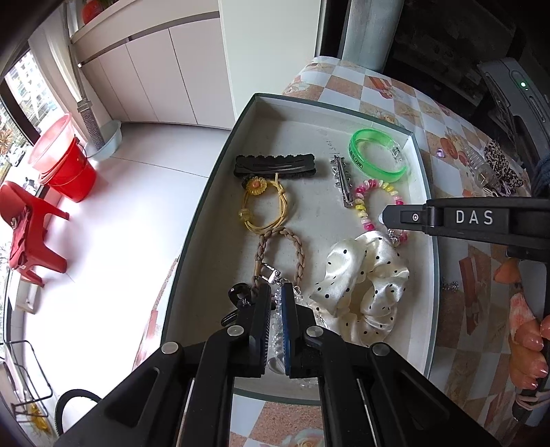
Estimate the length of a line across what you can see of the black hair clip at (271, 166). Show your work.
Actual span ≈ 7.7 cm
Edge pixels: (235, 167), (314, 165)
Apparent span = √((314 − 235)² + (167 − 165)²) = 79 px
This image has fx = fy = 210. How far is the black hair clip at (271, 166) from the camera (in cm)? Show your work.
Depth = focal length × actual span / apparent span = 210 × 7.7 / 79 = 20.5 cm
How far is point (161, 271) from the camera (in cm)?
74.0
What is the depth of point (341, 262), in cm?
12.7
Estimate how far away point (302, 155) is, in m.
0.201
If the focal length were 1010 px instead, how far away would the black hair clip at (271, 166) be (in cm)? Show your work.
Depth = focal length × actual span / apparent span = 1010 × 7.7 / 79 = 98.4 cm
